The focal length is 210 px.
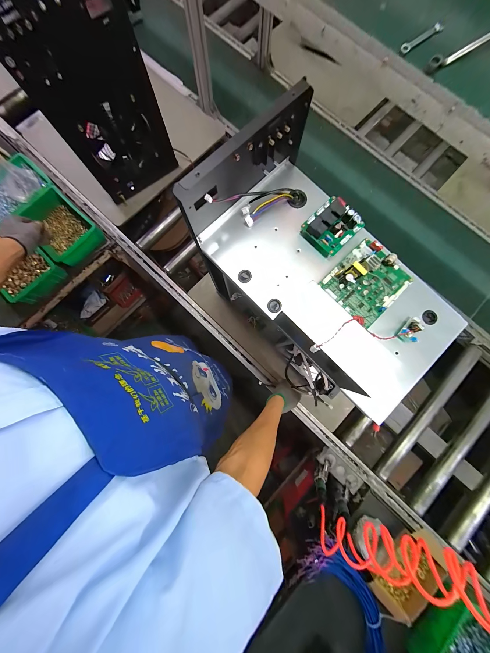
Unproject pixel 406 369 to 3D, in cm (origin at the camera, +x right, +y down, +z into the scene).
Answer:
(32.2, 8.6, 42.0)

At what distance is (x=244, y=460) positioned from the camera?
0.370 metres

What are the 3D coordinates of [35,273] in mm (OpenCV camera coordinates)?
(-681, -172, 685)

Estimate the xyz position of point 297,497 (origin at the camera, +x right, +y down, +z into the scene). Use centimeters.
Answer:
(23.4, 75.8, 93.4)

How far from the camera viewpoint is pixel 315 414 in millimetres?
715

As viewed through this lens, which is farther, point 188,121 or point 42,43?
point 188,121

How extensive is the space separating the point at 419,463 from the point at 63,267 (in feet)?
6.099

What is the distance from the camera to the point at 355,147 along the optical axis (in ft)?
3.086

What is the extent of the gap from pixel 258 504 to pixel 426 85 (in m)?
0.859

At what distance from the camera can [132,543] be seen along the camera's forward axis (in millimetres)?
161

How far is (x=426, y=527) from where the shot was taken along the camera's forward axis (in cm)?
65.1

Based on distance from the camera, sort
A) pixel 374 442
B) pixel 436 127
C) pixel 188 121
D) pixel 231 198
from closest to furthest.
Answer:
pixel 231 198 < pixel 436 127 < pixel 188 121 < pixel 374 442

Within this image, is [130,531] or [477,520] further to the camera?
[477,520]

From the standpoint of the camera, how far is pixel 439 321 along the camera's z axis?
0.428 metres

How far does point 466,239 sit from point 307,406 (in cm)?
94.1

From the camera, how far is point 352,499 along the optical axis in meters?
0.683

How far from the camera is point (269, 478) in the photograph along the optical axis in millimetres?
1145

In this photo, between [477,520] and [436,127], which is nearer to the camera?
[436,127]

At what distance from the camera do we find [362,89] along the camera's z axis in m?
0.956

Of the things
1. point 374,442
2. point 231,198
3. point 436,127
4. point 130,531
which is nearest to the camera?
point 130,531

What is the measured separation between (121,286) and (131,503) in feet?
3.757

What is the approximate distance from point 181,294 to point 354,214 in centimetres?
58.5

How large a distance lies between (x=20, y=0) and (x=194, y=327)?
1183 mm
